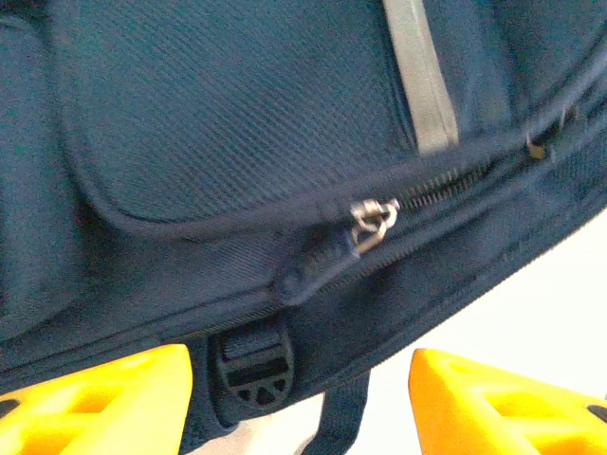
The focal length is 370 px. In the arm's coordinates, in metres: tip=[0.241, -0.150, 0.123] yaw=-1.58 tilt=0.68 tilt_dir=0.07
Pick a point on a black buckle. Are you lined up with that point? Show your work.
Black buckle: at (251, 365)
Where the gripper would land, going straight down: (308, 349)
Error right in the image ≈ -0.021 m
Error up in the image ≈ -0.006 m
Image right, in the arm's axes = (cos(yaw), sin(yaw)) = (cos(-1.58), sin(-1.58)) = (-0.009, -1.000)
Image up, in the arm's axes = (-sin(yaw), cos(yaw)) = (1.000, -0.009)
Move = error right × image right + error up × image up = -0.021 × (-0.009, -1.000) + (-0.006) × (1.000, -0.009) = (-0.006, 0.021) m
Target = tip + move = (0.241, -0.150) + (-0.006, 0.021) = (0.235, -0.129) m
Length of the move = √((-0.006)² + 0.021²) = 0.022 m
Lined up (within 0.02 m)? 0.022 ≥ 0.02, so no
